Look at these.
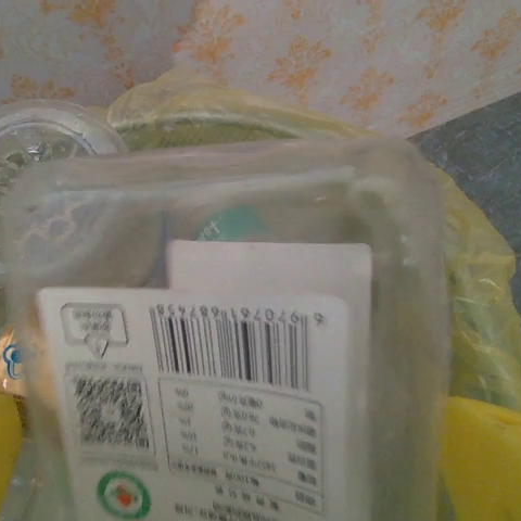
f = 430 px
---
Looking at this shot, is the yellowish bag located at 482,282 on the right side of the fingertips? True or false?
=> true
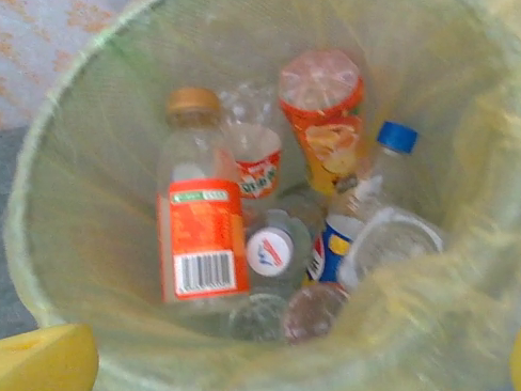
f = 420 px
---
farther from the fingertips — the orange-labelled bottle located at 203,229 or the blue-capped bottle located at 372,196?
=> blue-capped bottle
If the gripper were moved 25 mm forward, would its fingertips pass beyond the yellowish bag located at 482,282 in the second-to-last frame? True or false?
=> false
